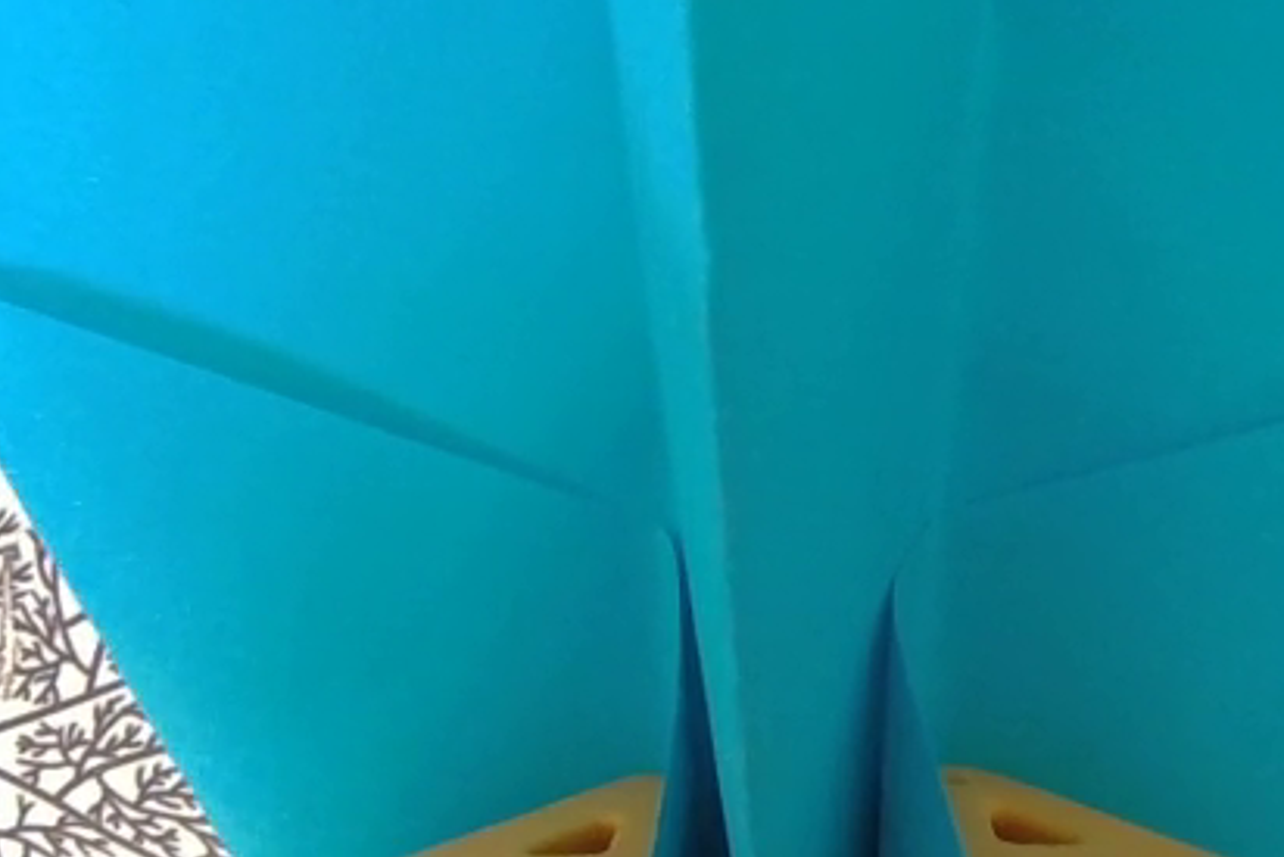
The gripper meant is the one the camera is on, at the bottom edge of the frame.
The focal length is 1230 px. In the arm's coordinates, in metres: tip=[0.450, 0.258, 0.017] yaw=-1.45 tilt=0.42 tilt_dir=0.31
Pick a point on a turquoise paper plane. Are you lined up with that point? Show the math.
Turquoise paper plane: pixel (780, 225)
Spot straight below the gripper: (802, 834)
Gap right in the image ≈ -0.001 m
Gap up in the image ≈ 0.045 m
Image right, in the arm's axes = (cos(yaw), sin(yaw)) = (cos(-1.45), sin(-1.45)) = (0.121, -0.993)
Image up, in the arm's axes = (-sin(yaw), cos(yaw)) = (0.993, 0.121)
Move = gap right * image right + gap up * image up = -0.001 * (0.121, -0.993) + 0.045 * (0.993, 0.121) = (0.045, 0.006) m
Goal = tip + move = (0.450, 0.258) + (0.045, 0.006) = (0.495, 0.264) m
Length of the move = sqrt(0.045^2 + 0.006^2) = 0.045 m
Lined up (within 0.02 m)? 0.045 >= 0.02, so no
